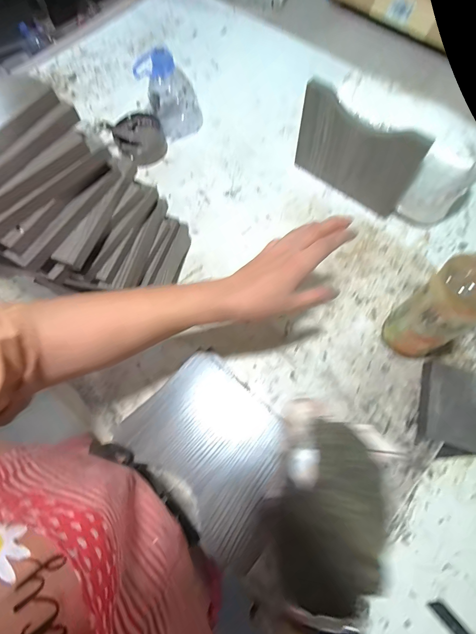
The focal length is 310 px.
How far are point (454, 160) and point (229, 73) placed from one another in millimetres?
521

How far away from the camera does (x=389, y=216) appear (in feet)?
1.729

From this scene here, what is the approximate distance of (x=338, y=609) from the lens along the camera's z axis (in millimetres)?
210

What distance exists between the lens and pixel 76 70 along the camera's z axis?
71.1 cm

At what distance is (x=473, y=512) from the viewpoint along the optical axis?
0.382 meters

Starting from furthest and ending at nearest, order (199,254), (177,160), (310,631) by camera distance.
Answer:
(177,160), (199,254), (310,631)

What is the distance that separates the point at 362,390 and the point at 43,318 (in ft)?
1.274

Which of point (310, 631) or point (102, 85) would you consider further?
point (102, 85)

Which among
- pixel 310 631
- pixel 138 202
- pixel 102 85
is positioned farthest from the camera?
pixel 102 85

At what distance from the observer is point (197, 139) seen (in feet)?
1.996

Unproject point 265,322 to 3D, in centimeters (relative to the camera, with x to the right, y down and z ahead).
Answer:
(4.1, 0.9, 45.8)

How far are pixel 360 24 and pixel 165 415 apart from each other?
0.950 m

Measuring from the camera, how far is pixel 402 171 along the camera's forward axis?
44.1 cm

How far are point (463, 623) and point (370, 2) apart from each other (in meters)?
1.080

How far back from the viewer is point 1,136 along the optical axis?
0.258 metres

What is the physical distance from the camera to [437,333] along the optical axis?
1.143ft

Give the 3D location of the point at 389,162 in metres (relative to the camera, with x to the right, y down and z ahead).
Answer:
(0.219, -0.222, 0.440)

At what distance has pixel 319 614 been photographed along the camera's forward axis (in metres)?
0.210

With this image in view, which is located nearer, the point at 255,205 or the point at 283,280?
the point at 283,280

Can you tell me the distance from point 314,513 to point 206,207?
0.483 metres

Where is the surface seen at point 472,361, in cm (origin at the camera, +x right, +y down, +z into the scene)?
(33.4, 6.4, 43.5)

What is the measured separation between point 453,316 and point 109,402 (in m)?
0.433
